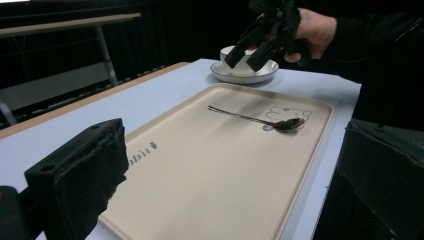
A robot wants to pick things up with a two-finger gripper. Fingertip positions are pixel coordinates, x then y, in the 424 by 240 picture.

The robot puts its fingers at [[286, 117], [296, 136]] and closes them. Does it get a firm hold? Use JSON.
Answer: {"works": true}

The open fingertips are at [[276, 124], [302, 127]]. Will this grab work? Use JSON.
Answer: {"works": false, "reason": "slips"}

